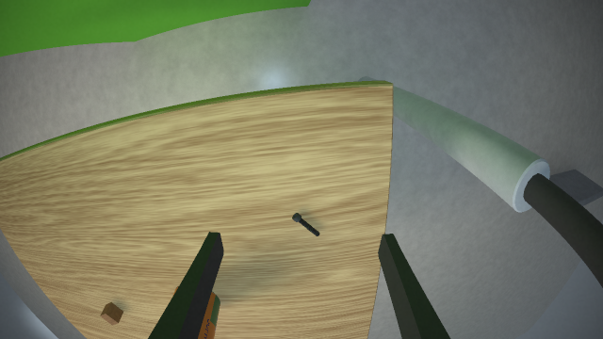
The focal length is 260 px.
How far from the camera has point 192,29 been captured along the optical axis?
94.9cm

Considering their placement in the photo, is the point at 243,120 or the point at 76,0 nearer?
the point at 243,120

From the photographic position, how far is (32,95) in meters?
0.947

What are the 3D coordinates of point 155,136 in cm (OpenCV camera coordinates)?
(-15.0, -3.4, 23.8)

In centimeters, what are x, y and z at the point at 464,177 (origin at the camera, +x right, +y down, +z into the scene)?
(97.2, 4.8, 135.0)

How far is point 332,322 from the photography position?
0.393m

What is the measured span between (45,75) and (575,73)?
350.6 cm

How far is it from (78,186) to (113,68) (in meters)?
1.083

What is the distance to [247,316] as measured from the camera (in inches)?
14.75

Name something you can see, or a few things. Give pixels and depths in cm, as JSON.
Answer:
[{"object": "bolt", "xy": [299, 219], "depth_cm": 27.9}, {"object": "block", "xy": [111, 314], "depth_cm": 35.0}]

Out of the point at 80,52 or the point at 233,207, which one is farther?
the point at 80,52

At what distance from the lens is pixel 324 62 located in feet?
3.456

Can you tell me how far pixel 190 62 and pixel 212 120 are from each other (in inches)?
38.31

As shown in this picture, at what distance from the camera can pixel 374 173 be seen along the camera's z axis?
10.63 inches

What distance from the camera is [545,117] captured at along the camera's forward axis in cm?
119.7

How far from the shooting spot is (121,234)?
0.955ft

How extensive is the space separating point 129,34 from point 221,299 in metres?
0.974

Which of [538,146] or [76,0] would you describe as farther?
[538,146]
